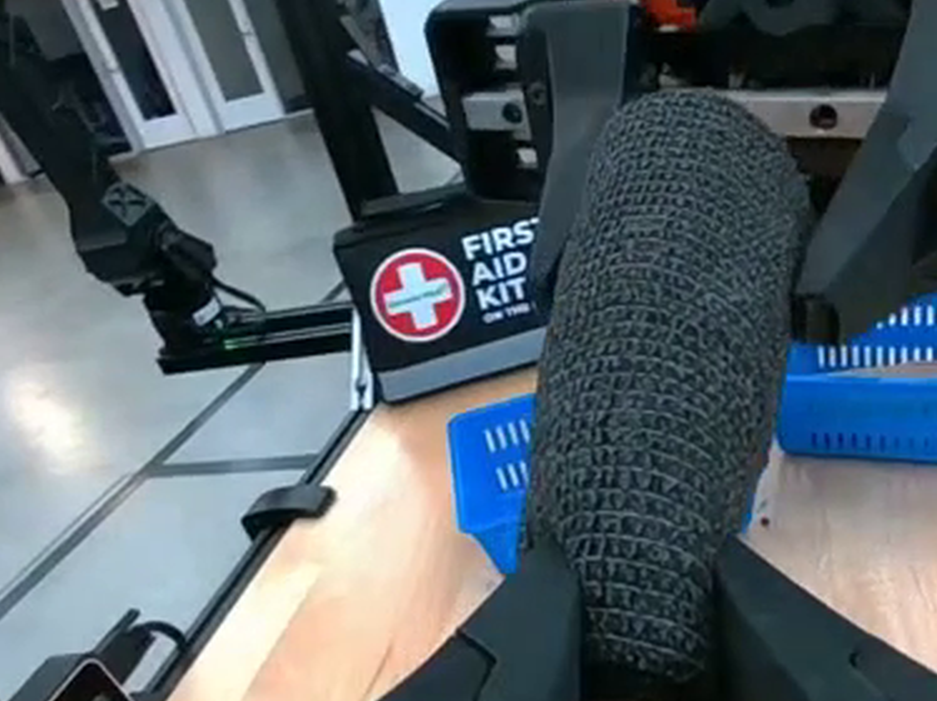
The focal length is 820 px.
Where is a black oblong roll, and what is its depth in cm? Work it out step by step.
Position in the image: (682, 256)
Edge pixels: (537, 406), (765, 452)
Span in pixels = √((765 − 537)² + (452 − 406)²) = 233 px
Physical span ≈ 3.1 cm
Distance = focal length × physical span / span in pixels = 820 × 3.1 / 233 = 10.9 cm
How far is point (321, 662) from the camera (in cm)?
39.9
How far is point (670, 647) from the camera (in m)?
0.089
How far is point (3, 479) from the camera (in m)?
2.417
